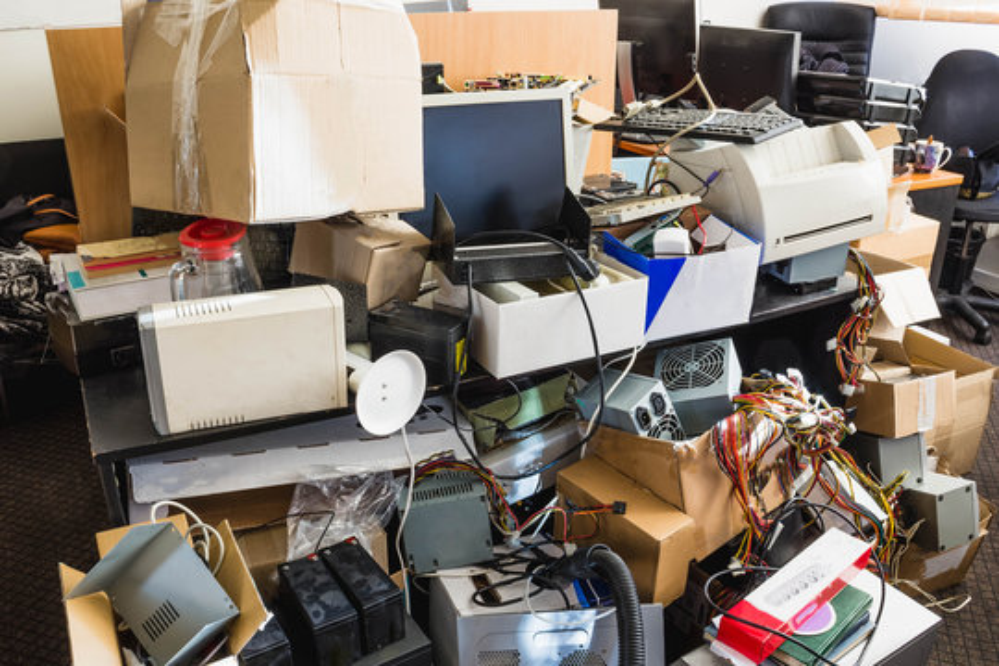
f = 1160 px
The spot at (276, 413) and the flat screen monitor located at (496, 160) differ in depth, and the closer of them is the spot at (276, 413).
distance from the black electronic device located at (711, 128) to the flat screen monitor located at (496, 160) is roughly 0.48 m
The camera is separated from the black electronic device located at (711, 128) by 2.28 m.
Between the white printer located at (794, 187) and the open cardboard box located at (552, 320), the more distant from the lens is the white printer.
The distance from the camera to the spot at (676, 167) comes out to 2.36 m.
